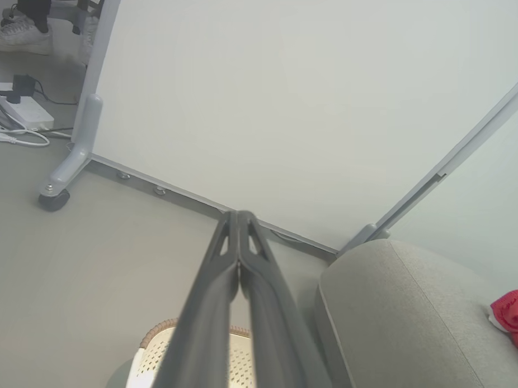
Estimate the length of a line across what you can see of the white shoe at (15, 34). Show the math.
Actual size: about 12.5 cm
Endpoints: (14, 51), (17, 21)
Apparent size = sqrt((17 - 14)^2 + (51 - 21)^2) = 30 px
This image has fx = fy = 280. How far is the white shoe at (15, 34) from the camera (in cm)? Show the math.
Depth = focal length * actual size / apparent size = 280 * 12.5 / 30 = 116.7 cm
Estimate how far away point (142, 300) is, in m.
0.570
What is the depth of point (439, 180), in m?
0.856
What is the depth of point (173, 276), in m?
0.651
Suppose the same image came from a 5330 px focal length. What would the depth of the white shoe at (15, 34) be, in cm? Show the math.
Depth = focal length * actual size / apparent size = 5330 * 12.5 / 30 = 2220.8 cm
